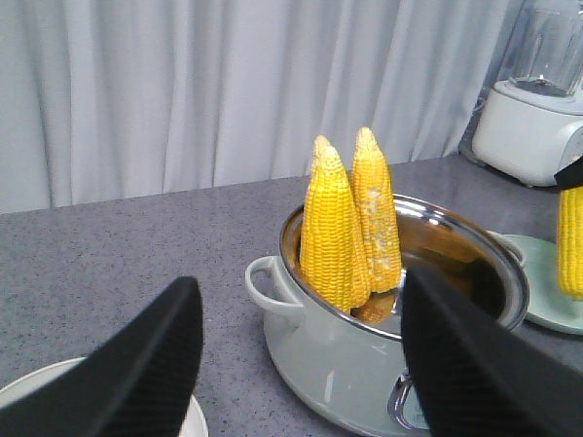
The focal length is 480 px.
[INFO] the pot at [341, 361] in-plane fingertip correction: 37 mm to the right; 207 mm down
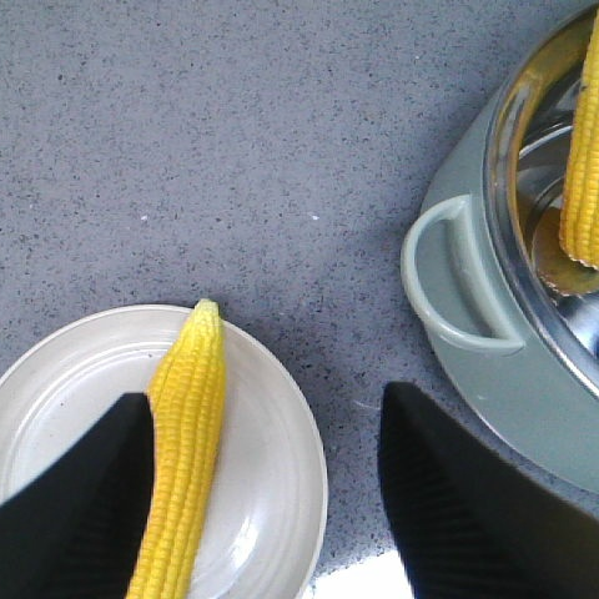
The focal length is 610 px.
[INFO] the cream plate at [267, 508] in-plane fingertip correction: 4 mm to the right; 179 mm down
